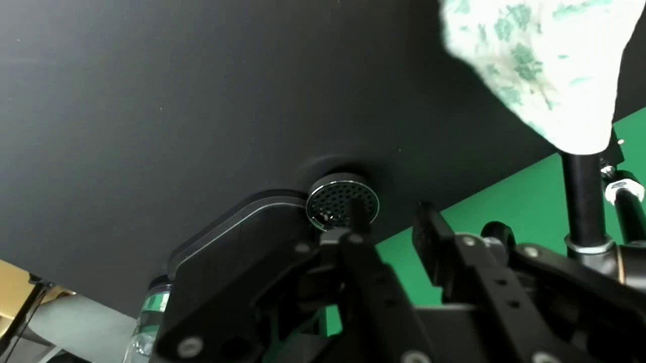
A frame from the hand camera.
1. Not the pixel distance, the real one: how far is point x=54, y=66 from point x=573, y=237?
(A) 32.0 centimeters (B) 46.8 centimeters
(B)
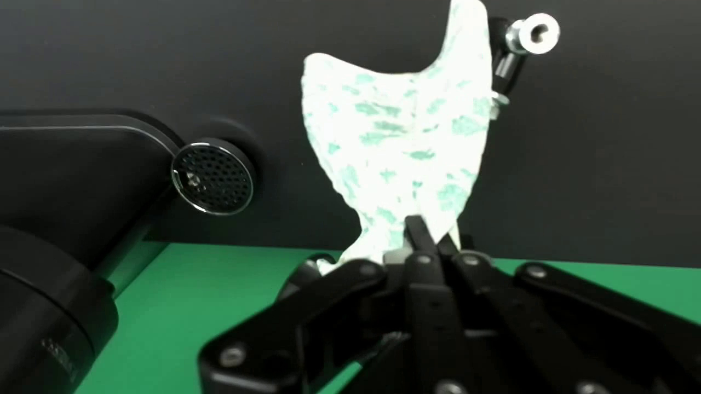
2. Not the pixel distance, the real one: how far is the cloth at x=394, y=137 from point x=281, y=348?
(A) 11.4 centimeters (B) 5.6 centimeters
(A)
